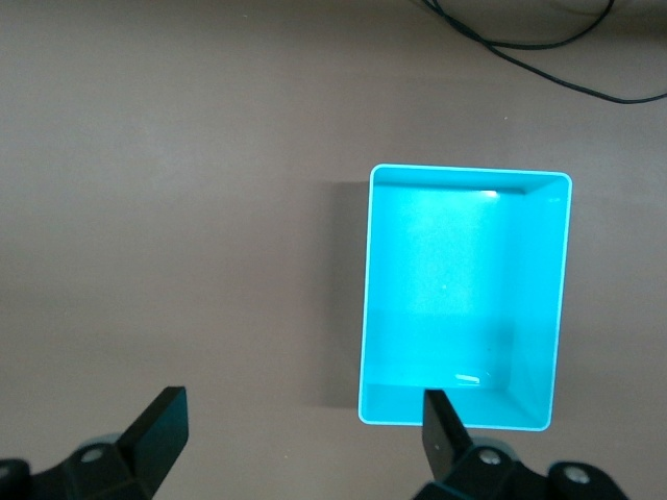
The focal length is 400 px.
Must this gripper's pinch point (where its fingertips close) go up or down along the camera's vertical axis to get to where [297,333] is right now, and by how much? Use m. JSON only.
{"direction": "down", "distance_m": 0.062}

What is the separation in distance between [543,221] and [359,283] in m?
0.261

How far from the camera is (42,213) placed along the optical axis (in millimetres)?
587

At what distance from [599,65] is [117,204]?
71.7 cm

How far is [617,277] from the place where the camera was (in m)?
0.584

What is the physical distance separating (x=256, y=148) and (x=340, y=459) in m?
0.482

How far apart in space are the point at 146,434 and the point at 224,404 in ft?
1.745

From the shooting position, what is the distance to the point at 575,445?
60.3 centimetres

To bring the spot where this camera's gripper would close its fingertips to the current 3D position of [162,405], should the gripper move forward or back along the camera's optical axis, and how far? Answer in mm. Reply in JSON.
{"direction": "back", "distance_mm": 32}

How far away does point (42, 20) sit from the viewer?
1.858 ft

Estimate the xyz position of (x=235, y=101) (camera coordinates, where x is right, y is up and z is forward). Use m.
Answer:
(-0.144, 0.214, 0.572)

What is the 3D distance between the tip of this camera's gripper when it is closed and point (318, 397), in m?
0.468

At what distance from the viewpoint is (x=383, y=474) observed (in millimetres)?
612

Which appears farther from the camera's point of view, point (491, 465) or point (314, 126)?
point (314, 126)

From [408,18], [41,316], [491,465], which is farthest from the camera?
[41,316]

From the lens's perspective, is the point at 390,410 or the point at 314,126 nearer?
the point at 390,410

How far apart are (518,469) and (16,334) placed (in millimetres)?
730

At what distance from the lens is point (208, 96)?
22.50 inches

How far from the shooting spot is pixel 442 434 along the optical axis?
12.0 cm

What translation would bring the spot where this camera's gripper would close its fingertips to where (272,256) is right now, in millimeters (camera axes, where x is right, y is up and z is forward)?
(-81, 52, 424)

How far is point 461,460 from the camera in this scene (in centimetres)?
10.6

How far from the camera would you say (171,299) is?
0.595m

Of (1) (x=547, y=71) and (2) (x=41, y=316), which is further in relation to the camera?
(2) (x=41, y=316)

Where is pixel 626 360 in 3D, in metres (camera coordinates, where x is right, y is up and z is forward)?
(0.432, -0.162, 0.593)

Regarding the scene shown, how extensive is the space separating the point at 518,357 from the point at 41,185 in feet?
2.398

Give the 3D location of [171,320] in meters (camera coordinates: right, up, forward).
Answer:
(-0.244, -0.102, 0.597)

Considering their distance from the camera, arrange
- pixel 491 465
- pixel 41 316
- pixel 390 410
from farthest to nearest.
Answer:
pixel 41 316, pixel 390 410, pixel 491 465
